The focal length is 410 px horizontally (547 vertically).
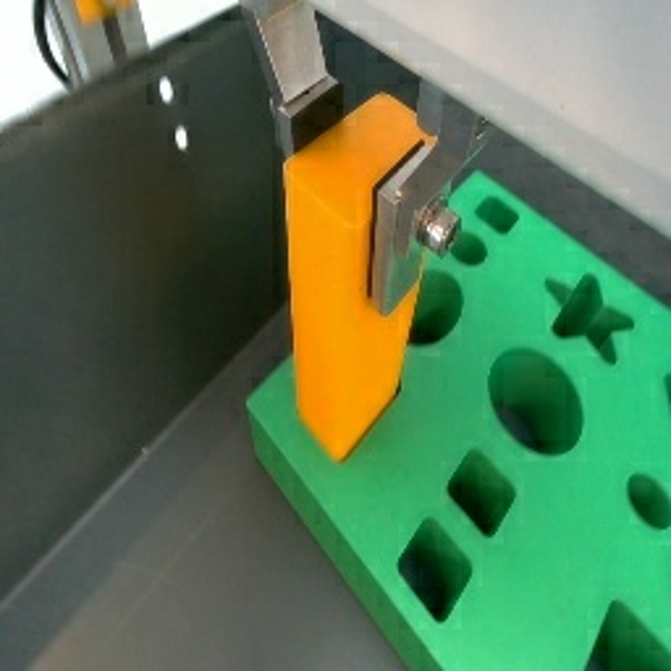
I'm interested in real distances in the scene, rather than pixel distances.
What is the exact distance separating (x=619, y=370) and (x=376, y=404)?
0.156 meters

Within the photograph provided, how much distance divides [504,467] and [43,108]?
0.250 meters

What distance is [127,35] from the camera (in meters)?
0.235

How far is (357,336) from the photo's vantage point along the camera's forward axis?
0.149 meters

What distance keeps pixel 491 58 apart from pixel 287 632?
0.721ft

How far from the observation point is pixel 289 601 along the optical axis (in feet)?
0.737

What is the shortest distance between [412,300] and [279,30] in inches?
3.53

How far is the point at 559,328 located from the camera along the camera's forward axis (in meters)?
0.296

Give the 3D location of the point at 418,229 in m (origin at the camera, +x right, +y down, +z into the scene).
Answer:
(0.027, -0.024, 0.122)

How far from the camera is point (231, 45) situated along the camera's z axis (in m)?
0.226

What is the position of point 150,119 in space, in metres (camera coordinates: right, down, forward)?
(-0.090, -0.082, 0.205)

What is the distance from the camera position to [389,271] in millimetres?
125

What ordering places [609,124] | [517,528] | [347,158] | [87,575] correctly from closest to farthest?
[609,124], [347,158], [517,528], [87,575]

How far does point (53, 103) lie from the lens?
6.89 inches

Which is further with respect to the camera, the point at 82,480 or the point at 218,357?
the point at 218,357

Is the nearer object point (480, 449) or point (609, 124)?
point (609, 124)

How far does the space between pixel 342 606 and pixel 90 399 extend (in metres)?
0.163

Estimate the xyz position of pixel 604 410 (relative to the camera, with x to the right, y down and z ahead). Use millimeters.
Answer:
(157, 32, 230)

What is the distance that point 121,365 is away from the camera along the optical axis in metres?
0.233

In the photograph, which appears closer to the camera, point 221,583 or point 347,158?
point 347,158

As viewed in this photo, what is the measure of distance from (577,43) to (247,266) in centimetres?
23.7

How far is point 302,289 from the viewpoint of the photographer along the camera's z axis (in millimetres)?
146

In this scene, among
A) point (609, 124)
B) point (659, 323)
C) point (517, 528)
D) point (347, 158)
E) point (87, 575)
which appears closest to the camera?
point (609, 124)
